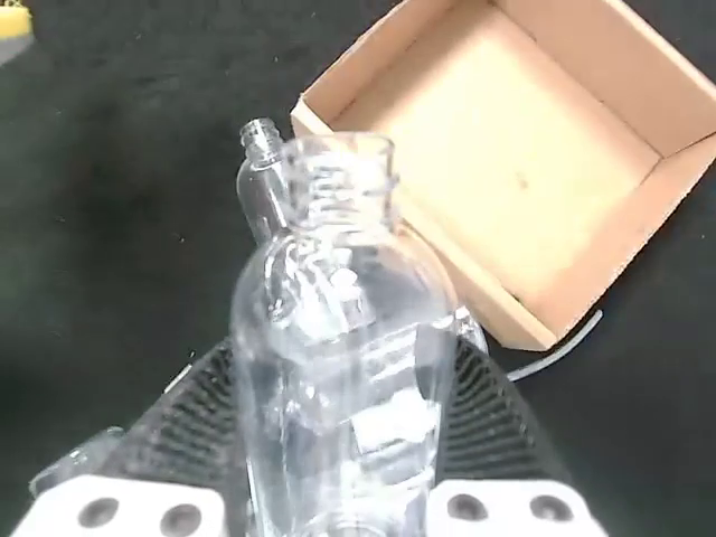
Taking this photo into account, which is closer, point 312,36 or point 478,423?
point 478,423

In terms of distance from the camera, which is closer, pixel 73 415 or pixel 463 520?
pixel 463 520

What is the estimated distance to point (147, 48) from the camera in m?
0.270

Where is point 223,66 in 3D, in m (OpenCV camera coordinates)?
(-0.068, -0.104, 0.270)

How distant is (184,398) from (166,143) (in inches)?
7.84

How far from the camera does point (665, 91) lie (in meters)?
0.252

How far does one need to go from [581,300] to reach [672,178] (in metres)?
0.083

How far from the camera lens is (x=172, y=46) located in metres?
0.271

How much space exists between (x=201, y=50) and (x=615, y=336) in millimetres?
264

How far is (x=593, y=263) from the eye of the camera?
0.249 metres

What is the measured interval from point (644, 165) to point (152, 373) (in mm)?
278

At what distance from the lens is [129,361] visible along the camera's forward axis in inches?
9.97

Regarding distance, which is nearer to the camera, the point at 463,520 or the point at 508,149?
the point at 463,520

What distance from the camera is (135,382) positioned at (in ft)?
0.828

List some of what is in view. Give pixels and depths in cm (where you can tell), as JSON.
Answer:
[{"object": "clear uncapped plastic bottle", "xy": [337, 281]}, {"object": "brown cardboard box", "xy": [526, 168], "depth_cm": 27.0}]

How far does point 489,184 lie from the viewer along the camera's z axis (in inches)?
10.59

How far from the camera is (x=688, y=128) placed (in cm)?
25.4

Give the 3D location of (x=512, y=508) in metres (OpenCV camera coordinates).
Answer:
(0.024, 0.036, 0.075)
